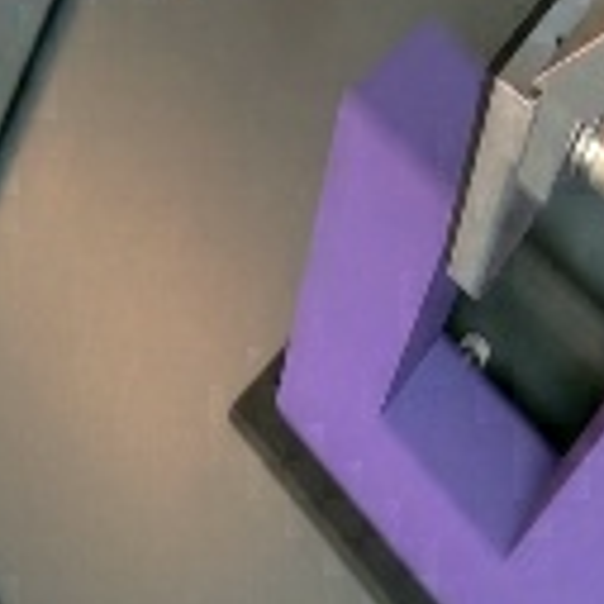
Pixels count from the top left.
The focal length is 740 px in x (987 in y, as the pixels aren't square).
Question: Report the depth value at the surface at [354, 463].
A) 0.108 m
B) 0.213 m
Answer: B)

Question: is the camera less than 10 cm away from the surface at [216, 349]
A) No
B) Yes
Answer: A)

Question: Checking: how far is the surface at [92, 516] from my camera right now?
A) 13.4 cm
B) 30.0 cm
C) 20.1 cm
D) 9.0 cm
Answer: B)

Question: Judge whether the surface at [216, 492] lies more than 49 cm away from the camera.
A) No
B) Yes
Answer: A)

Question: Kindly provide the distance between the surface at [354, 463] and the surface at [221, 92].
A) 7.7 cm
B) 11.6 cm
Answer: B)

